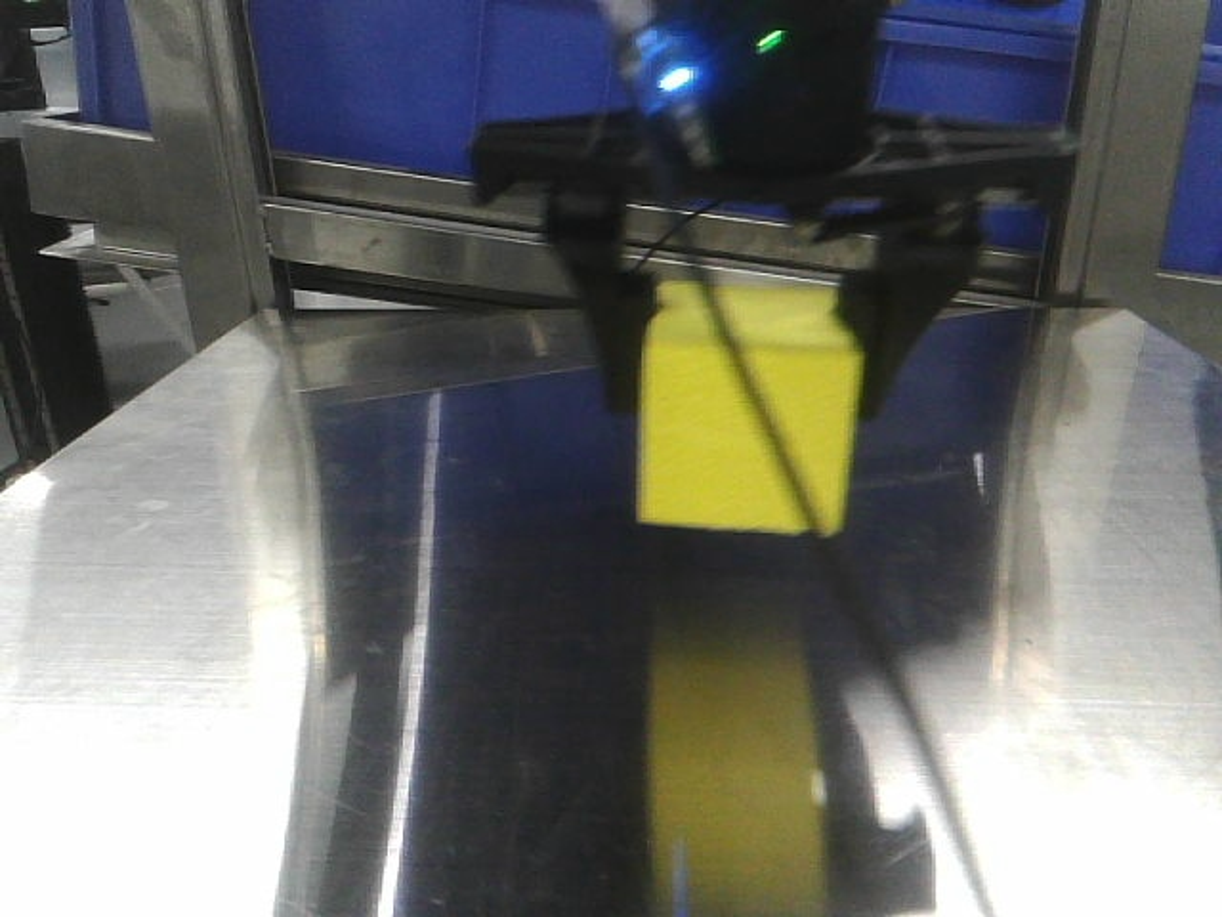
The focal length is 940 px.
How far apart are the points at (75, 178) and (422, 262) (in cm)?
28.5
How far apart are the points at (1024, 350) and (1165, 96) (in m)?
0.191
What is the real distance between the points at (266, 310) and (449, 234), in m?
0.148
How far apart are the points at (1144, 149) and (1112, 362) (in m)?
0.146
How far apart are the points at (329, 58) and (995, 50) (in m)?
0.496
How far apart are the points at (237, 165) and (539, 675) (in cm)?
51.5
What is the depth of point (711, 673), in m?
0.299
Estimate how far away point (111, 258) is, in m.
0.767
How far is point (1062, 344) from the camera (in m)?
0.680
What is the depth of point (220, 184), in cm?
66.2
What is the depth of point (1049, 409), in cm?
69.9
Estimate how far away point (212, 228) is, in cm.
67.6
